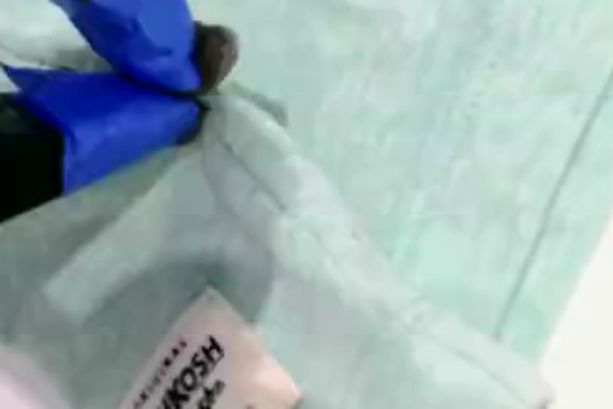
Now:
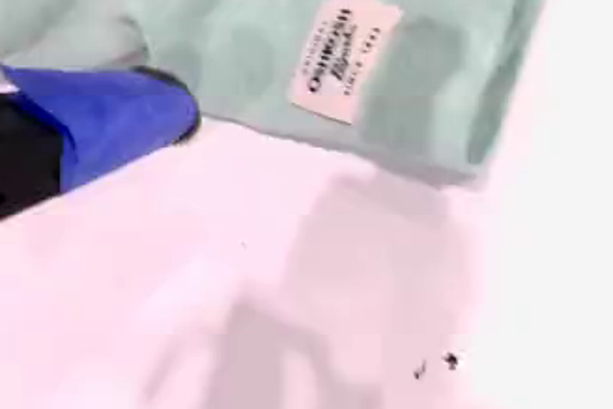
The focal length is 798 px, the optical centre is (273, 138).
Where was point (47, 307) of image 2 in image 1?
out of view
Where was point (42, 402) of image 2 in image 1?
out of view
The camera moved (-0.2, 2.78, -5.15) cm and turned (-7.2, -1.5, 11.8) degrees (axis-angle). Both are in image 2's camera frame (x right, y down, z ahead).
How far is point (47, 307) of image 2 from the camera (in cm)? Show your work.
In image 1: out of view, so can't triangulate
Estimated depth ~ 21.7 cm
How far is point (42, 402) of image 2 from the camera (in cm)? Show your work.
In image 1: out of view, so can't triangulate
Estimated depth ~ 21.8 cm
